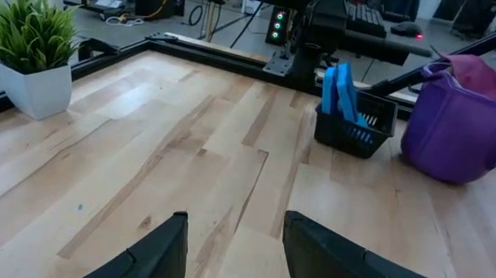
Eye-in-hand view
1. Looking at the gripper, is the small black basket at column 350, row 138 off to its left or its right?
right
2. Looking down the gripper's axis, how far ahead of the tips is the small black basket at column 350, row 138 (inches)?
13.6
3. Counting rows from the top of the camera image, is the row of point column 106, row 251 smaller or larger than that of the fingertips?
larger
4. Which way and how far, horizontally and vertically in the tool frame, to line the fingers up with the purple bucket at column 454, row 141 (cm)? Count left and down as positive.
(-31.0, 4.3)
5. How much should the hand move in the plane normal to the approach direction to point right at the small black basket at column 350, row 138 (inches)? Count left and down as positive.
(-7.8, 2.1)
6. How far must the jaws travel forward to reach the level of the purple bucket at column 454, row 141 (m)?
0.289
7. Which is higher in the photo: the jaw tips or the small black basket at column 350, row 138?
the small black basket at column 350, row 138
